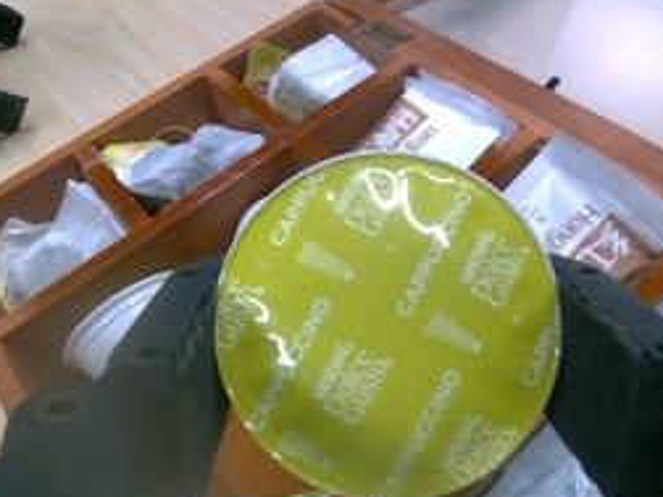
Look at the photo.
- Calculate the distance from the point at <661, 477> to the tea sachets at <172, 156>. Roughly is fine.
- 19 centimetres or so.
- Estimate the camera's range to the tea sachets at <172, 156>. Roughly is fine.
- It's roughly 22 centimetres from the lens.
- When you look at this picture and think about how far things are from the camera, which would you say is nearer, the point at <209, 232> or the point at <309, 59>?
- The point at <209, 232> sits closer.
